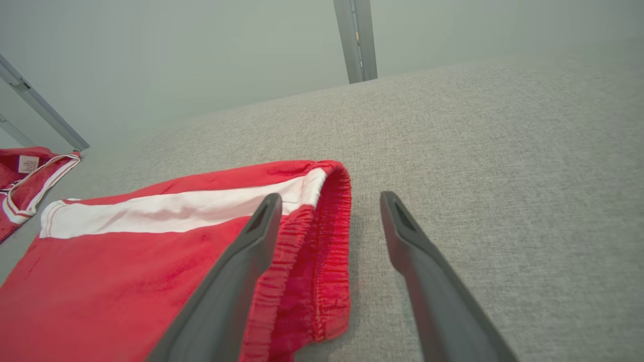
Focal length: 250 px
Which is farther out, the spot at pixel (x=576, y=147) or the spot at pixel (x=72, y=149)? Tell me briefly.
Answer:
It would be the spot at pixel (x=72, y=149).
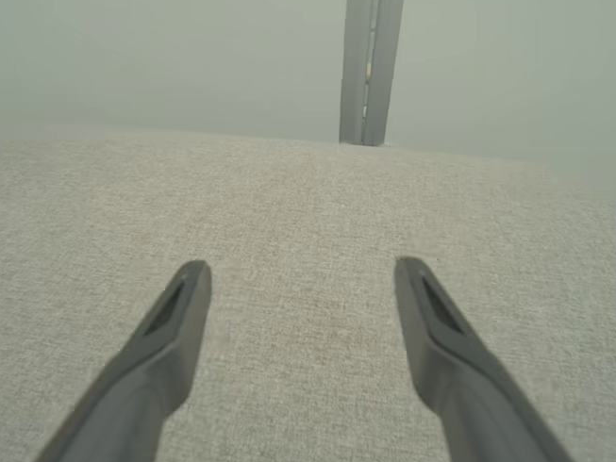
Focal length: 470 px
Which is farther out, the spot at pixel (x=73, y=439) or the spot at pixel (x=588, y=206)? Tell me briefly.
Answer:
It would be the spot at pixel (x=588, y=206).
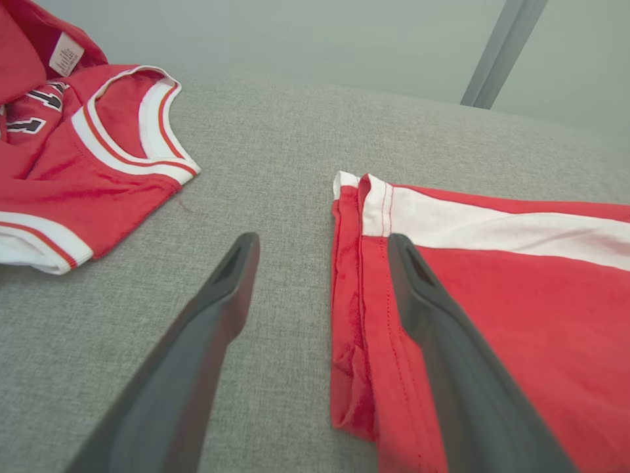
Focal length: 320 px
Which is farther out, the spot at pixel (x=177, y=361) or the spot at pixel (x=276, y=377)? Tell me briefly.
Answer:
It would be the spot at pixel (x=276, y=377).
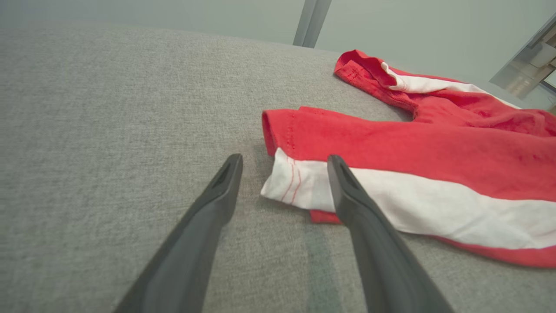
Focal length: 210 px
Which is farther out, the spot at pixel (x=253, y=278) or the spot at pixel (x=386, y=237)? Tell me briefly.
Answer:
It would be the spot at pixel (x=253, y=278).
